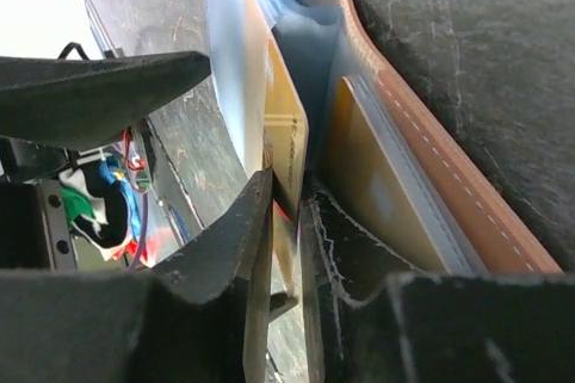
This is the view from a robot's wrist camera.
### I'm aiming for the brown wallet: left or right from here?
To center on the brown wallet, the arm must translate right.

